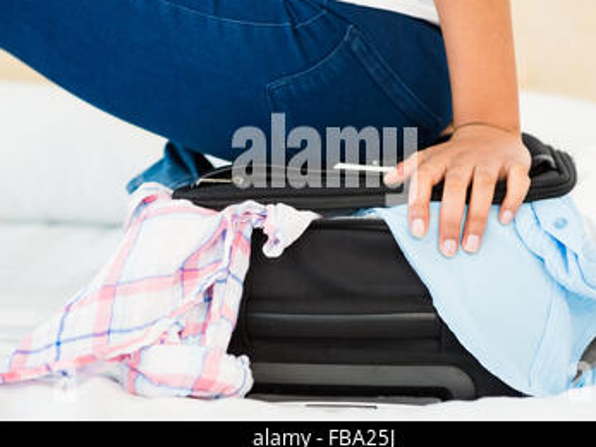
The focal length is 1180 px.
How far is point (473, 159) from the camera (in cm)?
114.3
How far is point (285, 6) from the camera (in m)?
1.244
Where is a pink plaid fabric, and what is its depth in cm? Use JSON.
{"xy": [160, 301], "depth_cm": 111.3}
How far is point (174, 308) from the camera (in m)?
1.116
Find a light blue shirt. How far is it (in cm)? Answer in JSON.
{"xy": [521, 293], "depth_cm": 111.7}
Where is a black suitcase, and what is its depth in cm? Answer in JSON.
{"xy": [352, 300], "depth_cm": 113.9}
